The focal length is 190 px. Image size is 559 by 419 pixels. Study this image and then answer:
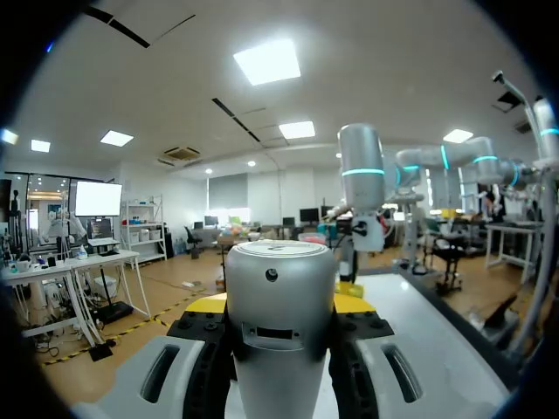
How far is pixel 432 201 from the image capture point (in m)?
3.552

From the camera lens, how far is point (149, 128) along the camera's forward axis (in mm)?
2263

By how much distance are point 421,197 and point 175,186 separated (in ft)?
18.718

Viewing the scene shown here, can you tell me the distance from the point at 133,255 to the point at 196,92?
2.018 meters

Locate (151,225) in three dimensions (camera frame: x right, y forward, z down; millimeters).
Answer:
(-3187, 3638, 232)

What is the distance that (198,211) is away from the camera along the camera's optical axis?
18.027 feet

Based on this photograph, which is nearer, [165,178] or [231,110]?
[231,110]

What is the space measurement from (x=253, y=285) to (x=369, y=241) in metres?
0.347

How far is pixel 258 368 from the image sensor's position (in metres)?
0.064

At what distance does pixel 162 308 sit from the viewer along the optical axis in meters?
1.658

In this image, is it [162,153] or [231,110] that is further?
[162,153]

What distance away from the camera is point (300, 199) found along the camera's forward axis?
492.6 centimetres

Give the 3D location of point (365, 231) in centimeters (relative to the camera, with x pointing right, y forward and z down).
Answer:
(16.8, 35.5, 3.2)

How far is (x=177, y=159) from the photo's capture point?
397.1 cm

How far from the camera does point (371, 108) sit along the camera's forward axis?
92.46 inches

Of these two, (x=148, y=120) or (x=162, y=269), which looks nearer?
(x=148, y=120)

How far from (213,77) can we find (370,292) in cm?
237.8
